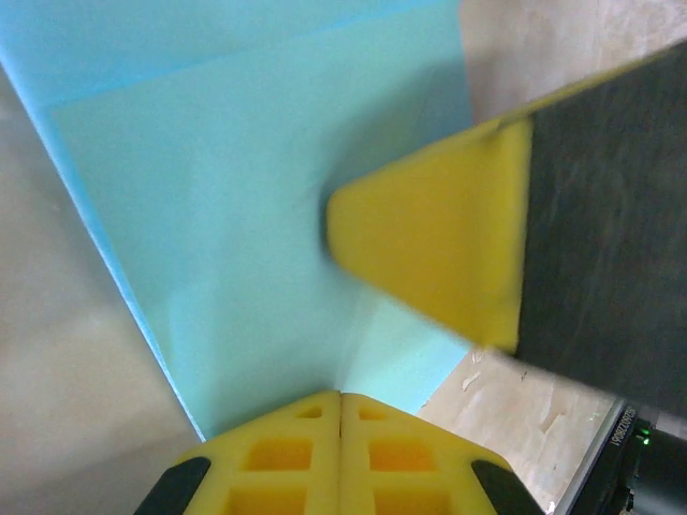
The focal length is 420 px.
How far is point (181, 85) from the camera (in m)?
0.062
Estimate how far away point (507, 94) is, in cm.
12.7
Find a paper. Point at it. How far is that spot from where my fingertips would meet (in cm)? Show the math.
Where the fingertips would meet: at (340, 415), depth ≈ 9.4 cm
Paper: at (201, 171), depth ≈ 6.6 cm
Forward = object depth − fingertip depth = 6.6 − 9.4 = -2.8 cm
Right of the fingertips ≈ -2.2 cm
Down from the fingertips ≈ -4.8 cm
Distance = √(forward² + right² + down²) = √((-2.8)² + (-2.2)² + (-4.8)²) = 6.0 cm
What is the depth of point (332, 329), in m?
0.092
